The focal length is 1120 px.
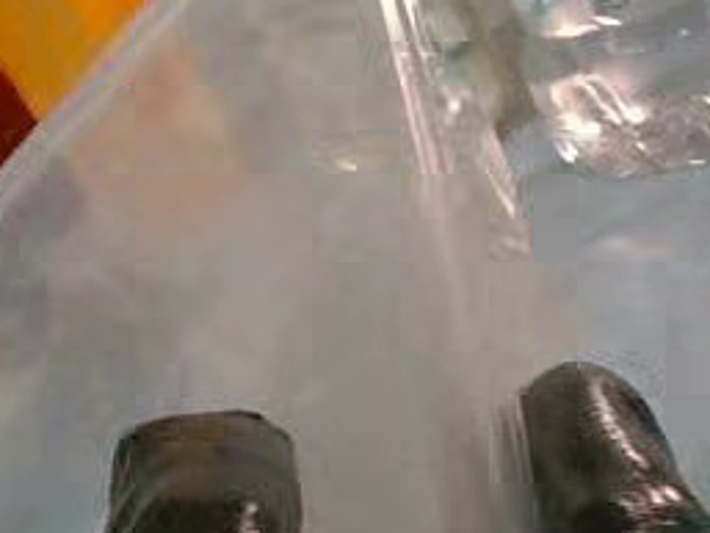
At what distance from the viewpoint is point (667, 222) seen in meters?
0.244

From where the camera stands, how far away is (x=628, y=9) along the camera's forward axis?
0.811ft

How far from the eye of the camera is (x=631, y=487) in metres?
0.075

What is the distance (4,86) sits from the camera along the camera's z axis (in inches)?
14.91

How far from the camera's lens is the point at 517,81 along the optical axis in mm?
296

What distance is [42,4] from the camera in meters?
0.318

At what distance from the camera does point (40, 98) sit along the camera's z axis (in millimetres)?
336

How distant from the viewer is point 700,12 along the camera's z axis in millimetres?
245

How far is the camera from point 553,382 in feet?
0.304
